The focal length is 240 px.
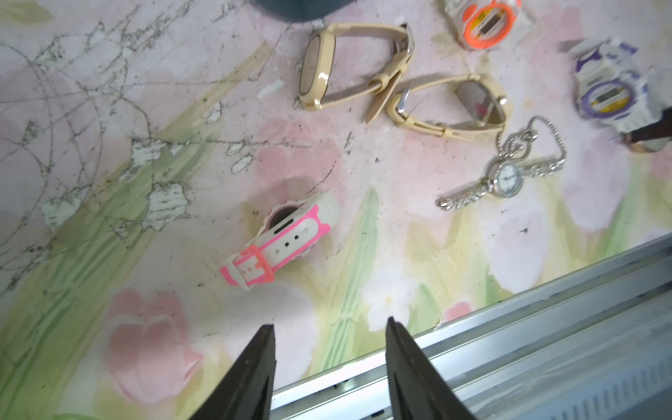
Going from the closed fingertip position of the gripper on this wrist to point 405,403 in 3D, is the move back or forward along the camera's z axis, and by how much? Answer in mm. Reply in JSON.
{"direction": "back", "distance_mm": 18}

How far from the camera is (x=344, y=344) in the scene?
16.2 cm

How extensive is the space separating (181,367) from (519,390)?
0.25 metres

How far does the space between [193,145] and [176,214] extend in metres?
0.04

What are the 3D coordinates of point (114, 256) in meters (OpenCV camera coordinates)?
(-0.123, 0.028, 0.134)

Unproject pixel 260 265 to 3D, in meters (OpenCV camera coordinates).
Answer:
(-0.034, 0.027, 0.113)

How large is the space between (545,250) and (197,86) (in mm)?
275

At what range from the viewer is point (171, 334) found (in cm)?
14.1

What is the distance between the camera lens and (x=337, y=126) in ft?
0.51

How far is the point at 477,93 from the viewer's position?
14.8 centimetres

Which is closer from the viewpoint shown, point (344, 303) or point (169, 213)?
point (169, 213)

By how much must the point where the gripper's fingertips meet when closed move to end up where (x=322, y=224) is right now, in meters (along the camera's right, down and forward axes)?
(-0.005, -0.041, 0.026)

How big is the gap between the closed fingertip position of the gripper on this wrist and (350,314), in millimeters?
70

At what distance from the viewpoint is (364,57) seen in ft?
0.51

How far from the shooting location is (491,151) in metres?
0.18

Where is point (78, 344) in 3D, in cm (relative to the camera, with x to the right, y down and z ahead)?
(-14.3, 7.4, 13.2)

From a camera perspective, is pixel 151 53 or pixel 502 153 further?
pixel 502 153

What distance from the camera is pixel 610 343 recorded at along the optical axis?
20.2 cm

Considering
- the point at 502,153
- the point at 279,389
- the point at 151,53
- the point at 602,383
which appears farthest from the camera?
the point at 602,383

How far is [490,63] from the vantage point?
0.17 m

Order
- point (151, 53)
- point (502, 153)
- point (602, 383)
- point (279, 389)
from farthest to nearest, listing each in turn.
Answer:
point (602, 383) > point (502, 153) > point (279, 389) > point (151, 53)

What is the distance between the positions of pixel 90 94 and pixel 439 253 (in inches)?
9.17

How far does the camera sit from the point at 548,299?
0.630 ft

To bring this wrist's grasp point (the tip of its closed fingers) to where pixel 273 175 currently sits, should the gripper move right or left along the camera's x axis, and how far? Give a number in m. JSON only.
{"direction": "left", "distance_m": 0.036}

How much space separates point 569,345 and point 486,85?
21.5 cm

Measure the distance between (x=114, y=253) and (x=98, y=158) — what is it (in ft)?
0.17
